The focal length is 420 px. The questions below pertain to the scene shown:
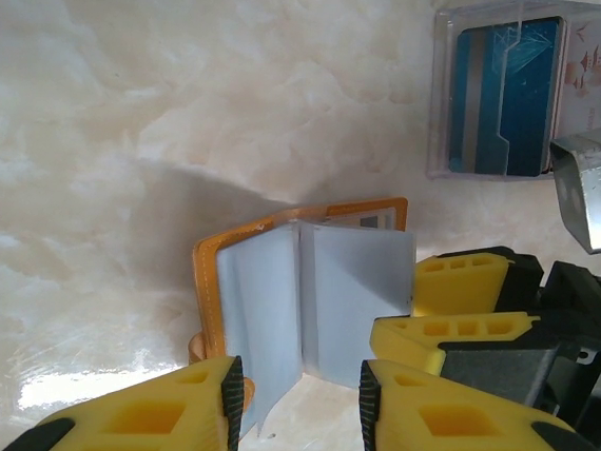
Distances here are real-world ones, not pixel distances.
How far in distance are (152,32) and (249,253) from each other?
108mm

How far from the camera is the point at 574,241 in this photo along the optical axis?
1.261ft

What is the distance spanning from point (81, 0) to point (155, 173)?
7.6 centimetres

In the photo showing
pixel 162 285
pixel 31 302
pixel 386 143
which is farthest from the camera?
pixel 386 143

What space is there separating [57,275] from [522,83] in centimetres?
26.5

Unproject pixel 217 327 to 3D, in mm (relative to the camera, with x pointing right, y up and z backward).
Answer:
(-36, -44, -180)

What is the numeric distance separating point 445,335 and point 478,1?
228 mm

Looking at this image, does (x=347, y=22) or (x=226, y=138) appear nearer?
(x=226, y=138)

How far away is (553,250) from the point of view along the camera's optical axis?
1.214 feet

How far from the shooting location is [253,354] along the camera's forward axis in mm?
200

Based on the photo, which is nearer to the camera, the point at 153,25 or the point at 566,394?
the point at 566,394

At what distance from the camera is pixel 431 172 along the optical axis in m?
0.280

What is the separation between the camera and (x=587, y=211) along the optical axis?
150 millimetres

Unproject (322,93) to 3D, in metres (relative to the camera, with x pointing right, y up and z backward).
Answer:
(0.012, 0.073, -0.229)

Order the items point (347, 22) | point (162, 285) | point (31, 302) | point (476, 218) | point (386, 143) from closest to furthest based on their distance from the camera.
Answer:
1. point (31, 302)
2. point (162, 285)
3. point (347, 22)
4. point (386, 143)
5. point (476, 218)

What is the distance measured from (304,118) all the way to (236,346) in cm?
12.4

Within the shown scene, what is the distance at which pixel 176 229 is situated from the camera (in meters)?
0.205

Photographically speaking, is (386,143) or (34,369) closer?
(34,369)

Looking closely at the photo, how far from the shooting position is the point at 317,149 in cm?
23.5

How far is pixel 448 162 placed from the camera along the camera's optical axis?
275 millimetres

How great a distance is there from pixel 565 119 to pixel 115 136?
0.255m

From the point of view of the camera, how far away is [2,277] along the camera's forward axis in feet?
0.568

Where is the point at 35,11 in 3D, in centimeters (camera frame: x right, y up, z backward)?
(-10.5, 8.5, -16.2)
